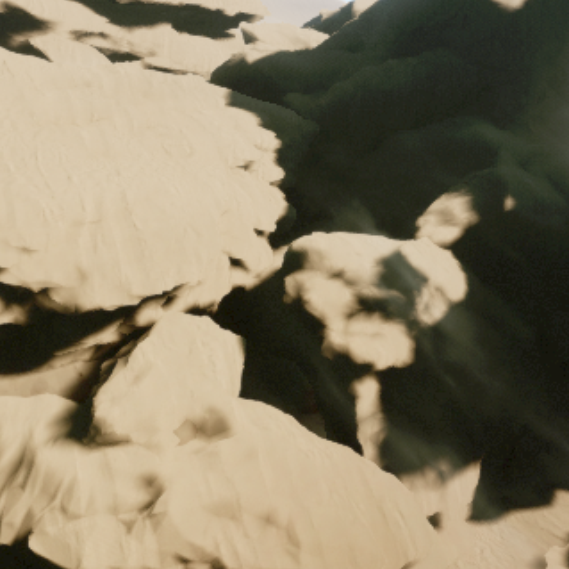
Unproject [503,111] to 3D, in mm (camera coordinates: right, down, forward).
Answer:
(16943, -13363, 40702)

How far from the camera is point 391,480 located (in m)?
25.8

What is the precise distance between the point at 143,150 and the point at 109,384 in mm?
15384

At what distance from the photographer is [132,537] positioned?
2278cm

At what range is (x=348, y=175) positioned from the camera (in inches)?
1627

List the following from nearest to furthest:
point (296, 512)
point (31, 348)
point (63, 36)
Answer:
1. point (296, 512)
2. point (31, 348)
3. point (63, 36)

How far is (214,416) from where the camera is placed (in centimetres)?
2533

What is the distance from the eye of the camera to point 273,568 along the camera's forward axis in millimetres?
22133

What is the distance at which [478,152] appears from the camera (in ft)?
120

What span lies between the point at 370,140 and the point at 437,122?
5349 millimetres

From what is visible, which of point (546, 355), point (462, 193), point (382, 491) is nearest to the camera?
point (382, 491)

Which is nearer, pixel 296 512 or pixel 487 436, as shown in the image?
pixel 296 512

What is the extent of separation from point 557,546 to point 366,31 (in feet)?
154

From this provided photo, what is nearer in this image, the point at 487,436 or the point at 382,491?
the point at 382,491

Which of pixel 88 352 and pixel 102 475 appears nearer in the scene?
pixel 102 475

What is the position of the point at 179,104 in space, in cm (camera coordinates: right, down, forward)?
(-710, -1264, 3995)

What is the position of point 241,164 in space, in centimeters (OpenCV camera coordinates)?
(-257, -777, 3670)

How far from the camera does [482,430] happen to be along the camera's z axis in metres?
28.2

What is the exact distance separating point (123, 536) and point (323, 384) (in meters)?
11.4

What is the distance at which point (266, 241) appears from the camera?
35.5 meters

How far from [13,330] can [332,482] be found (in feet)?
50.6

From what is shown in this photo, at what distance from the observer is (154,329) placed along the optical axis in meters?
27.4

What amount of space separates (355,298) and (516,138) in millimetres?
19514
